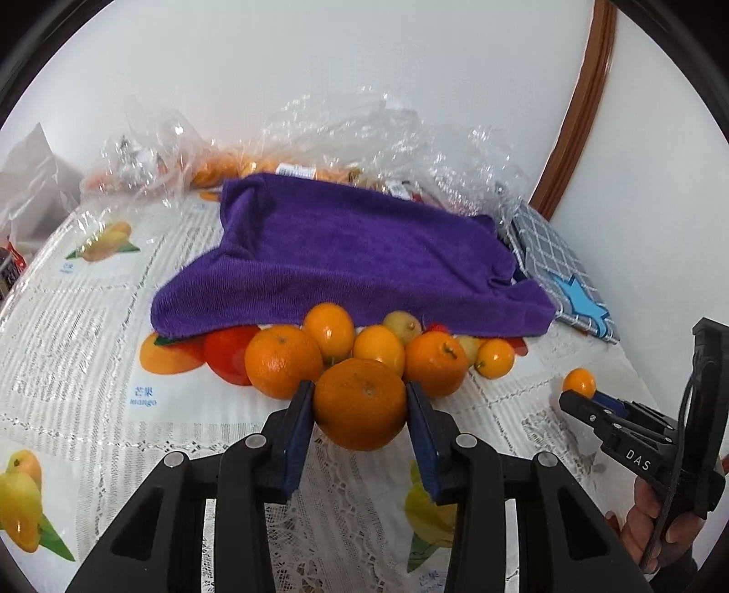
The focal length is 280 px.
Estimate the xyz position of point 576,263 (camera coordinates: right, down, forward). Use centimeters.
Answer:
(45.7, -11.0, 45.7)

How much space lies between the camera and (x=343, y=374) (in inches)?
4.25

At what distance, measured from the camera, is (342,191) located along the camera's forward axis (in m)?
0.331

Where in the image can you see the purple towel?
(356, 269)

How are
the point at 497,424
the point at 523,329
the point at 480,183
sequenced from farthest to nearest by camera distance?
the point at 480,183 → the point at 523,329 → the point at 497,424

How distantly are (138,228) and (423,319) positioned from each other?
28.8cm

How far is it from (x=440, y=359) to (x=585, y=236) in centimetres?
68.3

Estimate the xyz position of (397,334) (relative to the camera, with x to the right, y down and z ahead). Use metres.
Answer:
(0.025, 0.012, 0.180)

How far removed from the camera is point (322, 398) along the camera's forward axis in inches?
4.11

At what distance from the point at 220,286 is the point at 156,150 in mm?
249

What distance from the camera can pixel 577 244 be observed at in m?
0.548

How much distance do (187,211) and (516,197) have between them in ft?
1.582

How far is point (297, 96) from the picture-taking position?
351 millimetres

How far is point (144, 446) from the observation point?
96mm

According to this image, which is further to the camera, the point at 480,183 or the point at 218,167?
the point at 480,183

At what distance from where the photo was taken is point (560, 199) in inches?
22.73

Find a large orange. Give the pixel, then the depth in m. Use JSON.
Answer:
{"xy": [361, 404], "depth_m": 0.099}

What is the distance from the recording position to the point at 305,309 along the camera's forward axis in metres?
0.182

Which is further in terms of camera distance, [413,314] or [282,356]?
[413,314]
